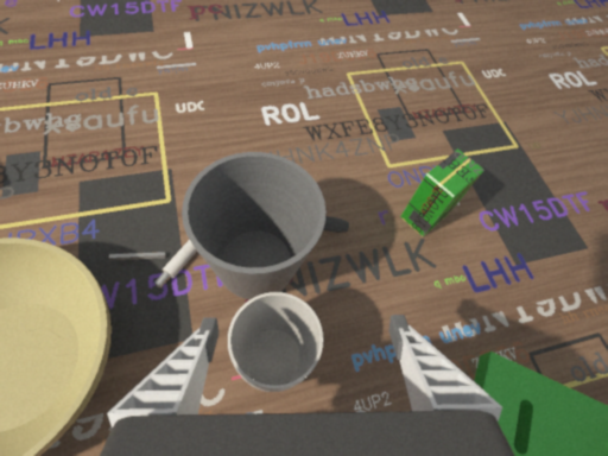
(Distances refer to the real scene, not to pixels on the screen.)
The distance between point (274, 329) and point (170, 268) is 0.08 m.
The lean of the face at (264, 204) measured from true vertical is 9 deg.
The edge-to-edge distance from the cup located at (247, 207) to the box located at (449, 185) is 0.08 m.
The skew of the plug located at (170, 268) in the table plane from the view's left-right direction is 58 deg.
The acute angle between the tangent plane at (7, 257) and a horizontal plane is 70 deg.
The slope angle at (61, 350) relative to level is 0 deg.
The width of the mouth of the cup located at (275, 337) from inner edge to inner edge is 0.05 m.
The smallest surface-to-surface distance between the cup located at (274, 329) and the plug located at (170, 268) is 0.07 m.
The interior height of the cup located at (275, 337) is 0.05 m.
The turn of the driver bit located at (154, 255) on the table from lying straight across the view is 5 deg.
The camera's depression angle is 60 deg.
